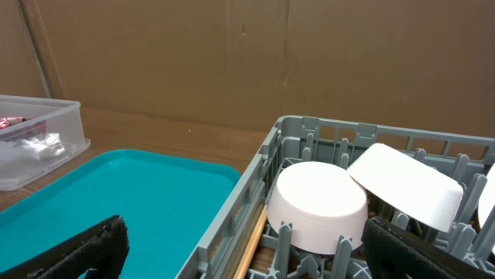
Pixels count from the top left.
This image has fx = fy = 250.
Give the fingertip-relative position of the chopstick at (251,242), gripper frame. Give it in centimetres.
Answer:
0.6 cm to the right, 15.4 cm down, 13.8 cm forward
